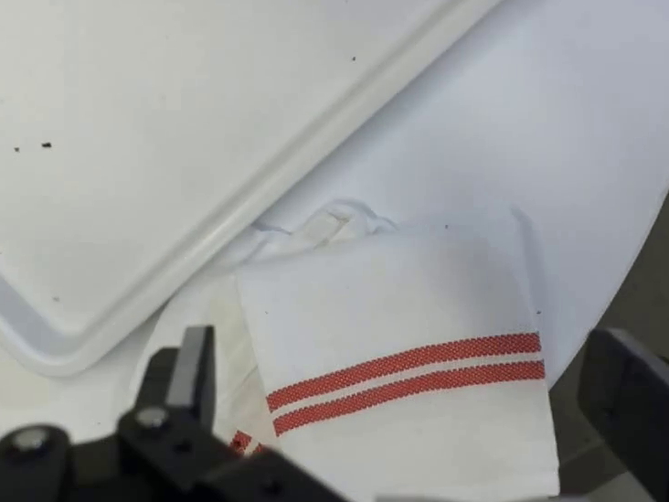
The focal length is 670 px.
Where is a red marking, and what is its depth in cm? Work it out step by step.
Pixel: (445, 379)
Opposite edges: (273, 421), (541, 363)
Apparent size = √((541 − 273)² + (421 − 363)²) = 274 px
Real size ≈ 14.5 cm
Depth = focal length × real size / apparent size = 670 × 14.5 / 274 = 35.5 cm
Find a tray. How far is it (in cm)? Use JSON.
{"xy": [68, 105], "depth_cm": 35.4}
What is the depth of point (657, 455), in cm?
13.2
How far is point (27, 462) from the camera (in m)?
0.102
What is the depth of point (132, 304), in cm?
36.2
